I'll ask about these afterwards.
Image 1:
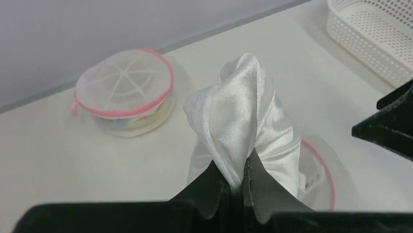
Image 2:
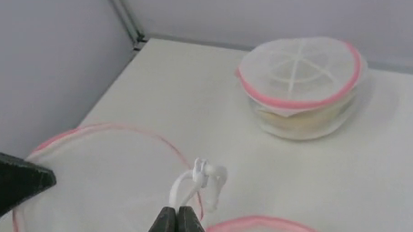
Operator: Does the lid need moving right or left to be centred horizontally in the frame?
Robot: left
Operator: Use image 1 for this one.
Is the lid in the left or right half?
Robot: left
